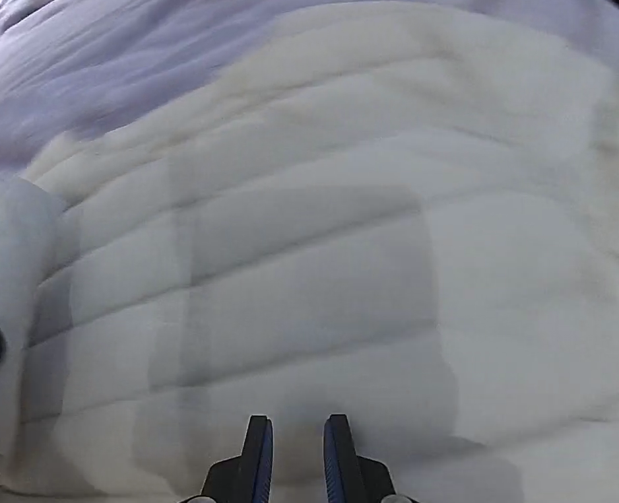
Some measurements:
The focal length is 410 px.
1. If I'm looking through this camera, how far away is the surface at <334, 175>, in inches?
6.5in
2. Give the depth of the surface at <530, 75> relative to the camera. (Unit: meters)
0.161m
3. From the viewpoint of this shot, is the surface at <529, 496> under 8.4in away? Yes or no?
yes
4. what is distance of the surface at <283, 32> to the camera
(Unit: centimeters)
21.3cm
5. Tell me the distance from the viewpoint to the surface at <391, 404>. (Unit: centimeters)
12.3cm
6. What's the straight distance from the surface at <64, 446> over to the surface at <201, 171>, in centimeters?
15.0cm
